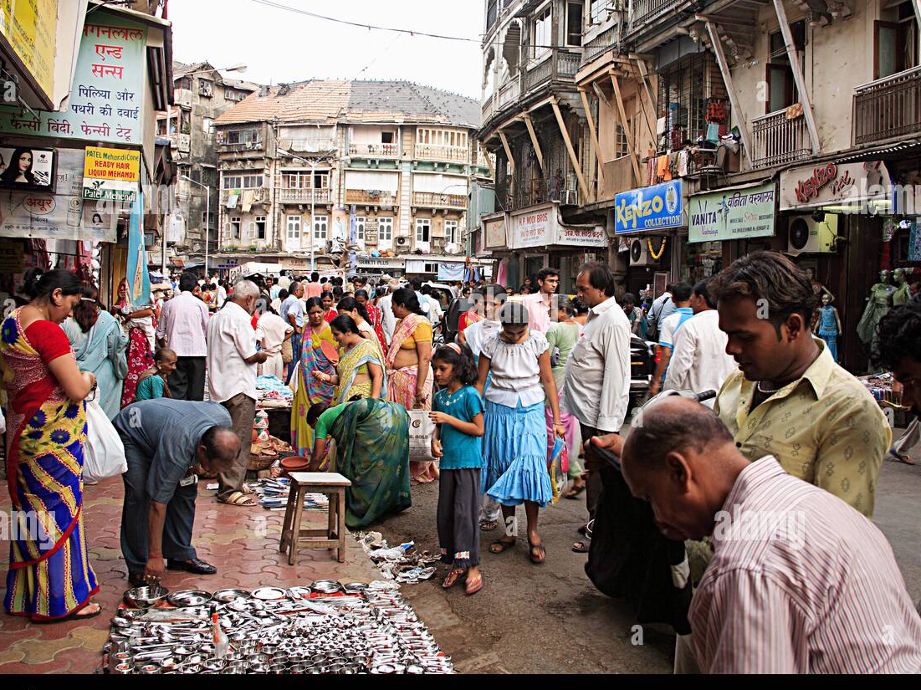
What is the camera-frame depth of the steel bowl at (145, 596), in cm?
481.6
